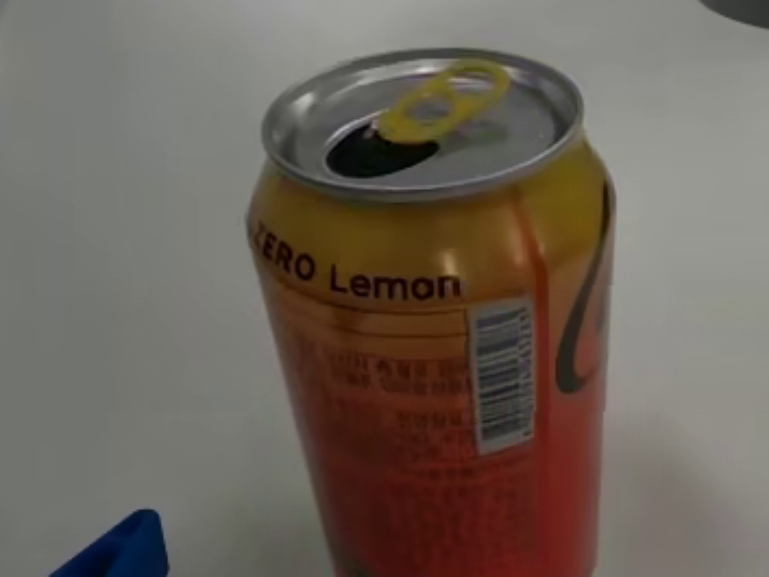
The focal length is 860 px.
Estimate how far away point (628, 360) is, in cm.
27.4
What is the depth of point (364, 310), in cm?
13.2
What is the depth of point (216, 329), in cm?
29.1
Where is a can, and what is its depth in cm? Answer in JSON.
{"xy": [436, 279], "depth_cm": 12.9}
